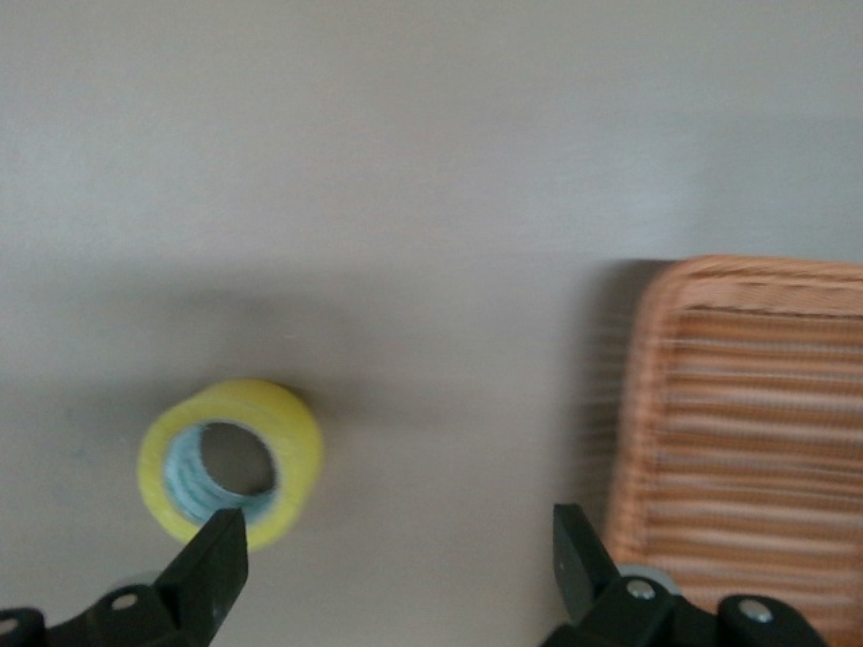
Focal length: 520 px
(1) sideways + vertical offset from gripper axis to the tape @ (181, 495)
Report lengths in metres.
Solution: 0.159 left / 0.077 down
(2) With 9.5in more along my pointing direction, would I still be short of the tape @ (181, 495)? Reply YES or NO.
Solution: NO
